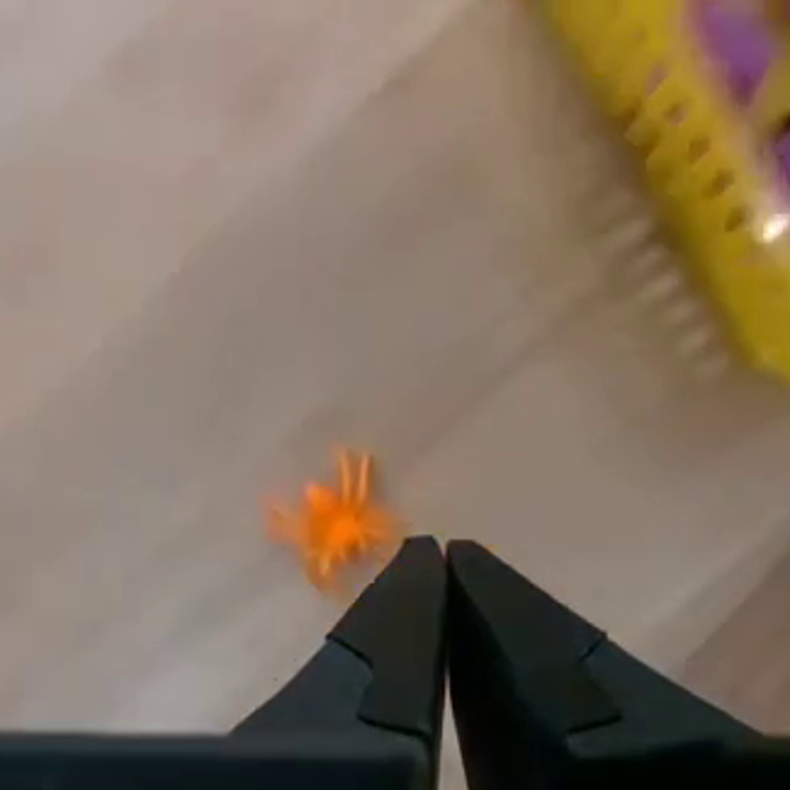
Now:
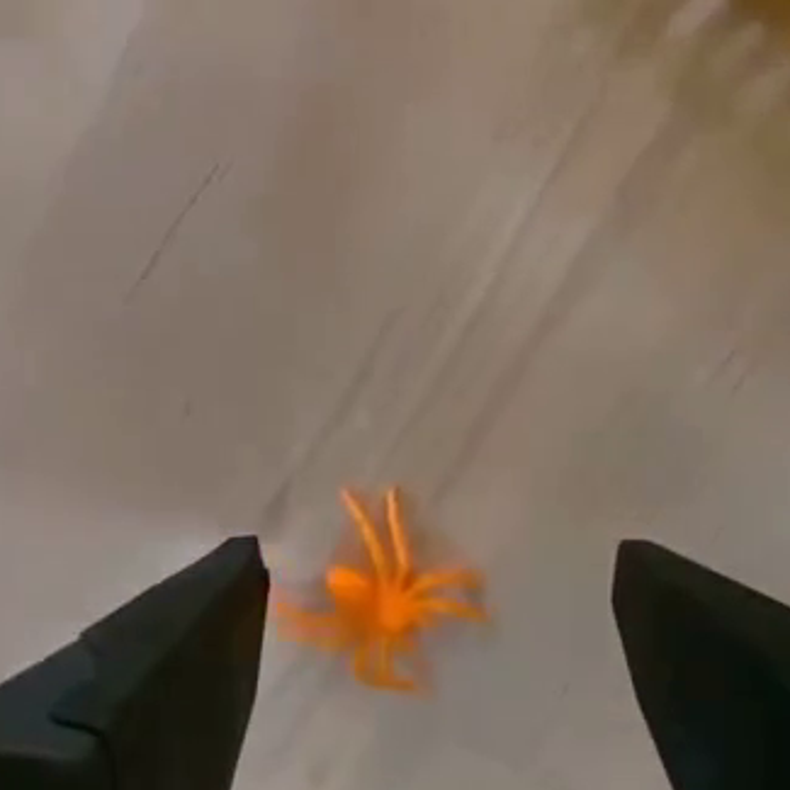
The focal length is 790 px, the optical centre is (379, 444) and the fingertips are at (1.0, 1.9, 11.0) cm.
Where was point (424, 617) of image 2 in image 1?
[364, 540]
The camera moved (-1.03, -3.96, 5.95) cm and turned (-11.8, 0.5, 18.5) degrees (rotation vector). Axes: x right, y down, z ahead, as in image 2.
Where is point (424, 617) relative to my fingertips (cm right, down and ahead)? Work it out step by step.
Same point in image 1: (364, 540)
Lens distortion: small
Without the rotation = (364, 540) rotated by (11.8, -0.5, -18.5) degrees = (362, 380)
Disparity in y = 380 - 617 = -237 px
Pixels from centre = 380 - 444 = -64 px
Depth = (focal length * move down - pixels from centre * move ahead) / disparity = (790 * (-3.96) - (-64) * 5.95) / (-237) = (-3128.4 - (-380.8)) / (-237) = -2747.6 / (-237) = 11.6 cm
Right of the camera = (x - centre x) * depth / focal length = (424 - 379) * 11.6 / 790 = 0.7 cm
Down from the camera = (y - centre y) * depth / focal length = (617 - 444) * 11.6 / 790 = 2.5 cm
Offset = (right, down, depth) - fingertips = (0.7, 2.5, 11.6) - (1.0, 1.9, 11.0) = (-0.3, 0.6, 0.6) cm
Would the fingertips close on that exact spot? yes
